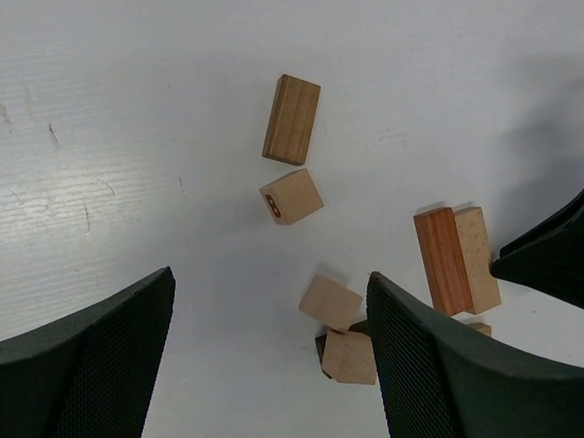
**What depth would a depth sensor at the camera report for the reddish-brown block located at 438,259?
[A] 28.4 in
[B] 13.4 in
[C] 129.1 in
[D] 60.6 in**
B

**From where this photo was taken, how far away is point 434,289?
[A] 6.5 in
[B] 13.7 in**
B

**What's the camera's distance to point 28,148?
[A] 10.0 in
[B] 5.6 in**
A

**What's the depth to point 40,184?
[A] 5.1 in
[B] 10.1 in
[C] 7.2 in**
B

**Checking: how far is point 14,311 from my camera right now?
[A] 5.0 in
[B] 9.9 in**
B

